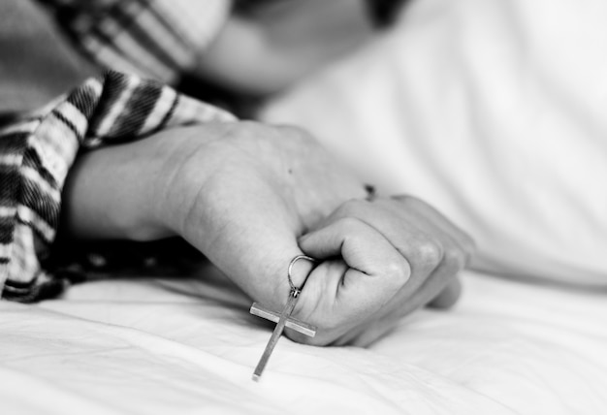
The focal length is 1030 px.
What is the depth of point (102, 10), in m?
0.518
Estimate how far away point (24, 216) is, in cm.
40.3
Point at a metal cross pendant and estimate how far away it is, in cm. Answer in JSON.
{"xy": [281, 320], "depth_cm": 35.4}
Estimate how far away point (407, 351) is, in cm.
39.6
